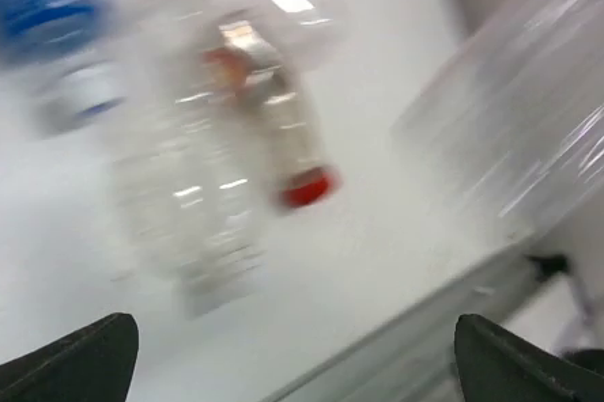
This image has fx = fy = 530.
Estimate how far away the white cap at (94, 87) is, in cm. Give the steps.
Real size: about 4.2 cm
Edges: (55, 102), (116, 80)
Size in the image = sqrt((116 - 55)^2 + (102 - 80)^2) = 65 px
Depth = focal length * real size / size in the image = 530 * 4.2 / 65 = 34.2 cm
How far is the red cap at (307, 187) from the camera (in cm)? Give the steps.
Real size: about 4.4 cm
Edges: (282, 200), (332, 175)
Size in the image = sqrt((332 - 282)^2 + (200 - 175)^2) = 56 px
Depth = focal length * real size / size in the image = 530 * 4.4 / 56 = 41.6 cm
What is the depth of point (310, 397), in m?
0.41
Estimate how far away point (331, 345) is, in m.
0.43
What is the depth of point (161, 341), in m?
0.33
